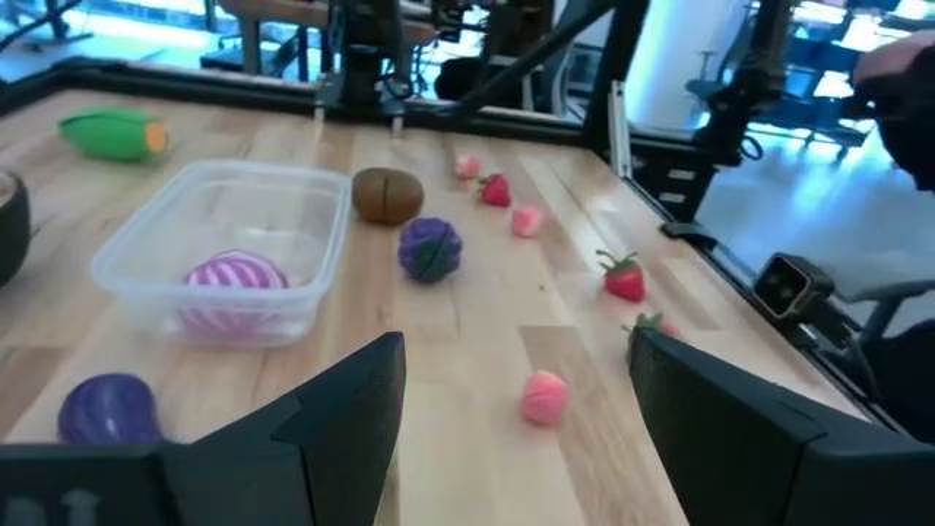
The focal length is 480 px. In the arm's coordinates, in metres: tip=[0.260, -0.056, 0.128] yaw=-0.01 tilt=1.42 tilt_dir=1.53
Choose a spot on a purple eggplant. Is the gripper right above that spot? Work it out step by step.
Purple eggplant: pixel (108, 408)
Going straight down, the gripper lands: below the picture
Gap right in the picture: about -0.150 m
Gap up in the picture: about 0.060 m
Picture right, in the arm's axes = (cos(yaw), sin(yaw)) = (cos(-0.01), sin(-0.01)) = (1.000, -0.010)
Picture up, in the arm's axes = (-sin(yaw), cos(yaw)) = (0.010, 1.000)
Move = gap right * picture right + gap up * picture up = -0.150 * (1.000, -0.010) + 0.060 * (0.010, 1.000) = (-0.149, 0.061) m
Goal = tip + move = (0.260, -0.056) + (-0.149, 0.061) = (0.111, 0.005) m
Distance to move = sqrt((-0.149)^2 + 0.061^2) = 0.161 m
Lined up (within 0.02 m)? 0.161 >= 0.02, so no
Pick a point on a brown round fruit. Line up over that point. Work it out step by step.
Brown round fruit: pixel (387, 196)
Going straight down, the gripper lands: below the picture
Gap right in the picture: about -0.070 m
Gap up in the picture: about 0.306 m
Picture right, in the arm's axes = (cos(yaw), sin(yaw)) = (cos(-0.01), sin(-0.01)) = (1.000, -0.010)
Picture up, in the arm's axes = (-sin(yaw), cos(yaw)) = (0.010, 1.000)
Move = gap right * picture right + gap up * picture up = -0.070 * (1.000, -0.010) + 0.306 * (0.010, 1.000) = (-0.067, 0.307) m
Goal = tip + move = (0.260, -0.056) + (-0.067, 0.307) = (0.193, 0.251) m
Distance to move = sqrt((-0.067)^2 + 0.307^2) = 0.314 m
Lined up before the move (within 0.02 m)? 0.314 >= 0.02, so no
